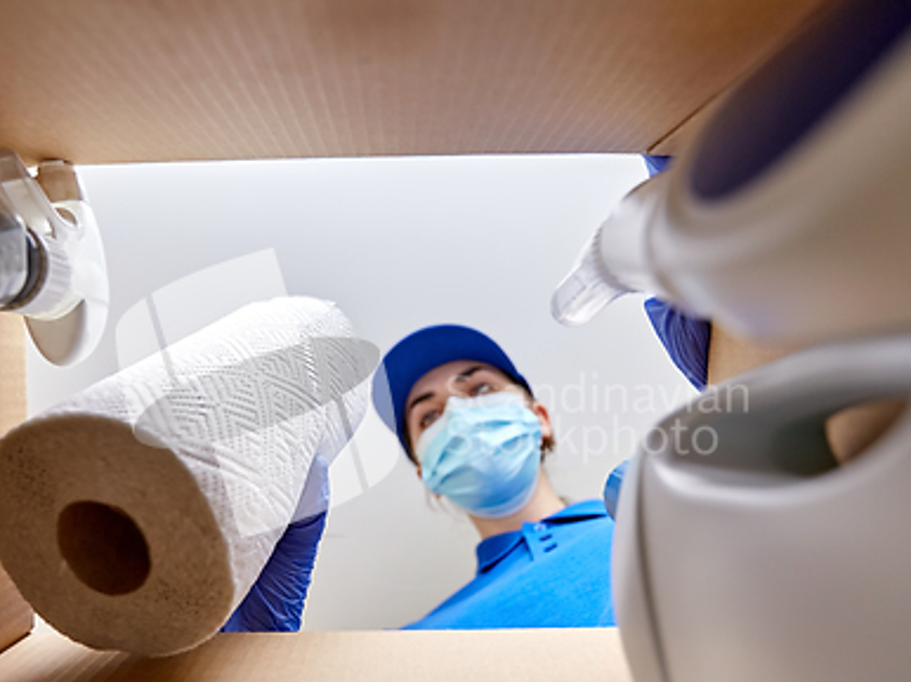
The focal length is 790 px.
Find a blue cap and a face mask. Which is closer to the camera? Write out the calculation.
Blue cap: pixel (428, 359), depth: about 99.0 cm
Face mask: pixel (482, 454), depth: about 81.5 cm
Compare the depths: 81.5 < 99.0
Answer: face mask
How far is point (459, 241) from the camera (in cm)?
88.0
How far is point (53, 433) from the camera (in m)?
0.414
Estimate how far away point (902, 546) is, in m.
0.239
